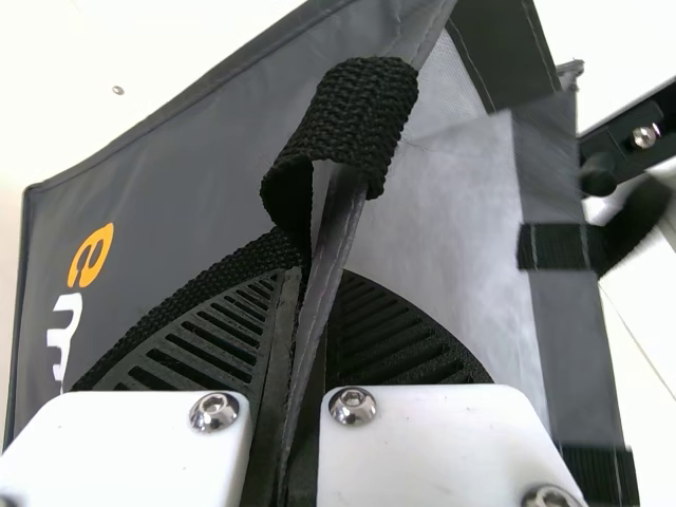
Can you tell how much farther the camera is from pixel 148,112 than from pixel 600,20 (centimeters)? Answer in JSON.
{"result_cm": 15.9}
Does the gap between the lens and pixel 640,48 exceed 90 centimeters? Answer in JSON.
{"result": false}
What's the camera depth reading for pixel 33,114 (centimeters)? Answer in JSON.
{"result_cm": 51.2}
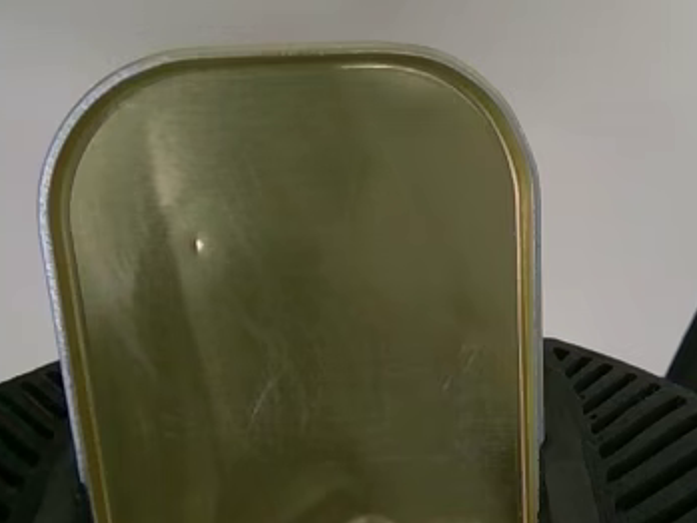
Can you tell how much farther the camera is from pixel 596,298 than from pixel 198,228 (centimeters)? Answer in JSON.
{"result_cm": 18.4}
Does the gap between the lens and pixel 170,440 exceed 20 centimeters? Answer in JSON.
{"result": false}
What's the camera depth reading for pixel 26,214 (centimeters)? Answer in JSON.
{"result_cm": 26.0}
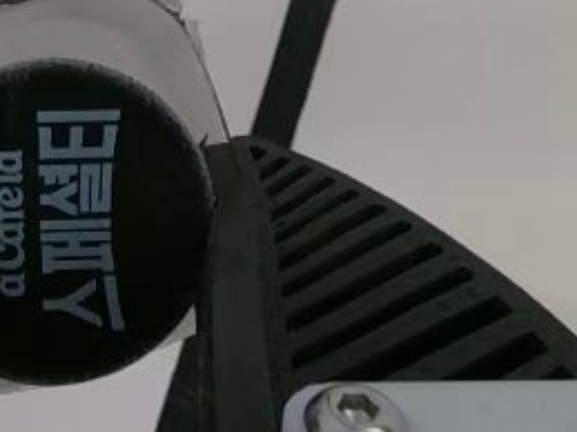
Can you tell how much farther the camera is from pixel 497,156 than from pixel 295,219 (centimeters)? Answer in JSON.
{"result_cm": 29.6}
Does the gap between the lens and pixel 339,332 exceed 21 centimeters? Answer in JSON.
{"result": false}
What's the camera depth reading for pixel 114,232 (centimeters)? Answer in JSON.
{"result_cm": 9.8}
